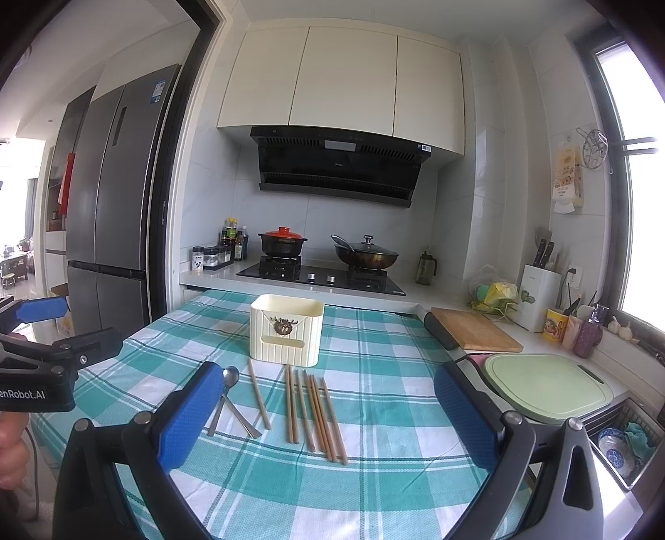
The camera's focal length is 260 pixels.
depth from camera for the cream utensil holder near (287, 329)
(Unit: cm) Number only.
53.4
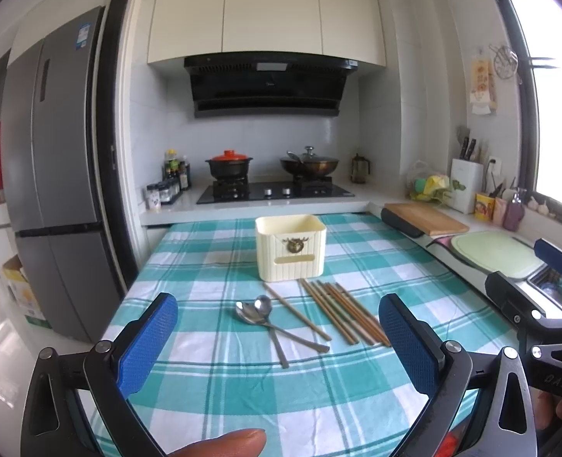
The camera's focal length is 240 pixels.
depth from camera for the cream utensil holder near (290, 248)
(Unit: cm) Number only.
53.9
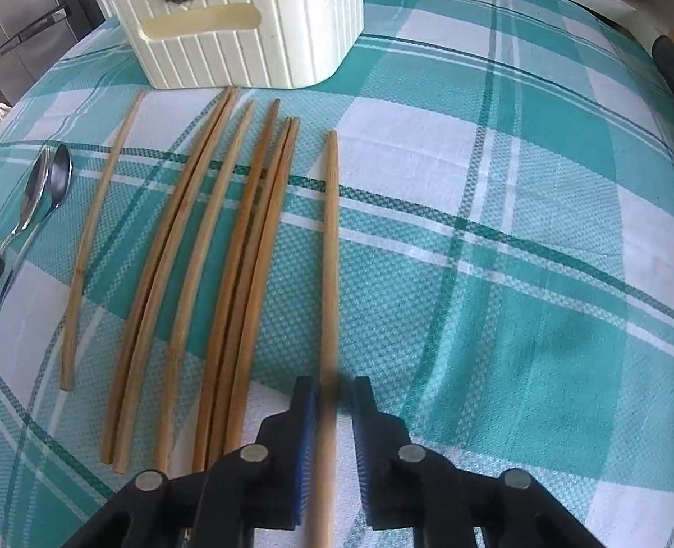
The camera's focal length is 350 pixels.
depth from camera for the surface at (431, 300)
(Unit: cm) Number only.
13.7
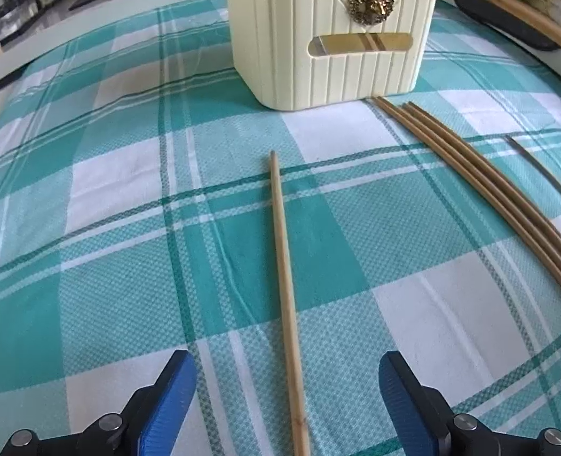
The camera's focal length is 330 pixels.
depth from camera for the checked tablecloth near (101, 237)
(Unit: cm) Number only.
19.3
